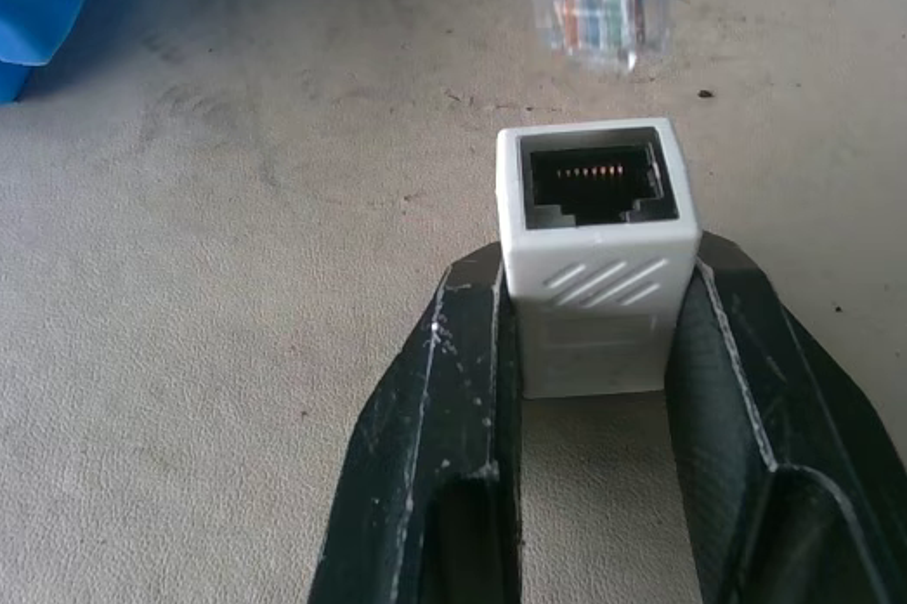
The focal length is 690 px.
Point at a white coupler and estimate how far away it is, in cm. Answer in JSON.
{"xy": [593, 266], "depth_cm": 7.1}
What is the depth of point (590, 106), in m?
0.12
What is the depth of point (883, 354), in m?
0.10
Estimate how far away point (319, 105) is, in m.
0.12
